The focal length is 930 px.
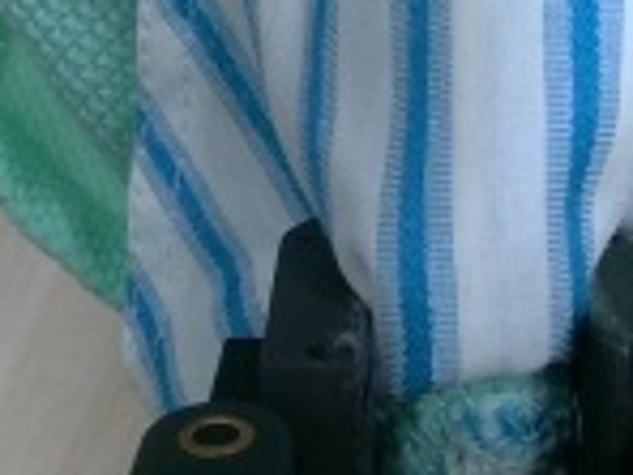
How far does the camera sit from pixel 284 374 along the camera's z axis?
76 millimetres

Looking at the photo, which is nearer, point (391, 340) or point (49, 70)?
point (391, 340)

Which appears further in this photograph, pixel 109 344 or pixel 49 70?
pixel 109 344

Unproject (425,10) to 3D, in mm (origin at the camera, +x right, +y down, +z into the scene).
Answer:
(9, -18, 75)

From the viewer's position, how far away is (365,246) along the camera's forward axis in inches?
3.21

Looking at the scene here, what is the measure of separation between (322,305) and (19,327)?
16.2 cm

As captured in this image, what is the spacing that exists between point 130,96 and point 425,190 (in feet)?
0.154

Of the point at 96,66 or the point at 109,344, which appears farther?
the point at 109,344

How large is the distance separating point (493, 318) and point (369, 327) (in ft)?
0.037

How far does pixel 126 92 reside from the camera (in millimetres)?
111

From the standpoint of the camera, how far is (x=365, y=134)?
0.080 metres

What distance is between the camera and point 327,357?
0.078 metres

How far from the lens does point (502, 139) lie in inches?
2.98

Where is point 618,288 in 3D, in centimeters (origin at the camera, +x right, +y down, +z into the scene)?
(2.8, 0.5, 8.4)

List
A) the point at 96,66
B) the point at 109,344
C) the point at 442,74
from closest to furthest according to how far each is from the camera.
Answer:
the point at 442,74, the point at 96,66, the point at 109,344

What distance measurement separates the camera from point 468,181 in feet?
0.252

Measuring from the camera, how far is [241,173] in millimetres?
102

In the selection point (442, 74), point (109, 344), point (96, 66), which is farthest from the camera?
point (109, 344)

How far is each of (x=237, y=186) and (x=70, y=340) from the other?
13.8 centimetres

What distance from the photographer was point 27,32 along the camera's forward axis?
0.107 m

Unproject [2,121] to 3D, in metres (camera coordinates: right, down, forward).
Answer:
(-0.045, -0.017, 0.136)
